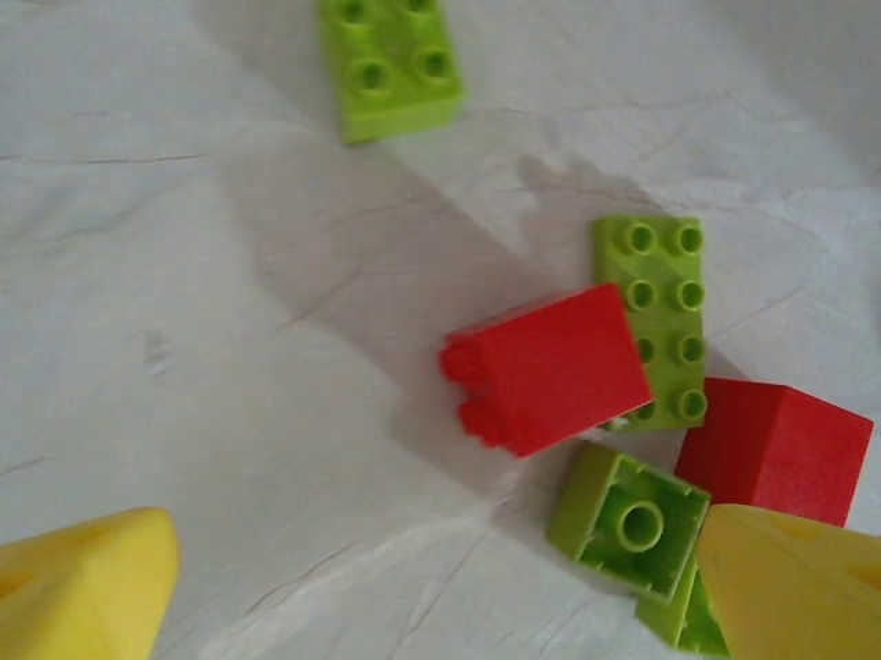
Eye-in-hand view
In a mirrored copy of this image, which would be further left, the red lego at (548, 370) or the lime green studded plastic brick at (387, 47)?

The red lego

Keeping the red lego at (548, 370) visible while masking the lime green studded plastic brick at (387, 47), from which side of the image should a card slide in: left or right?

Left

